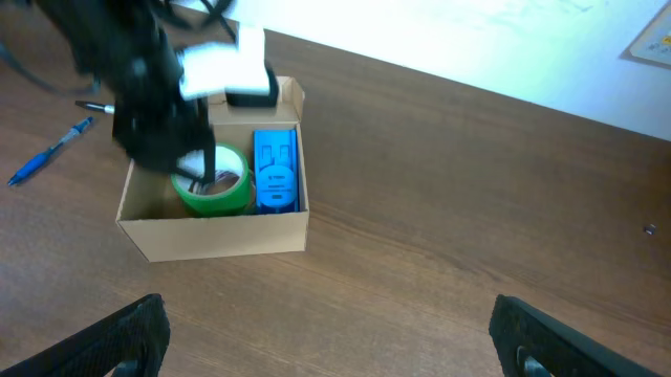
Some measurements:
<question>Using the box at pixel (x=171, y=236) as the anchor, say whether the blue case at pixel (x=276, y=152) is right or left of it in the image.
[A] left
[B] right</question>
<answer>B</answer>
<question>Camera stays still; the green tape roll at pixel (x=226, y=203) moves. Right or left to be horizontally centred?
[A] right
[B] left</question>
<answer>A</answer>
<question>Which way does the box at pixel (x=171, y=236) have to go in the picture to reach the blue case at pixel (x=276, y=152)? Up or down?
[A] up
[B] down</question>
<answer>A</answer>
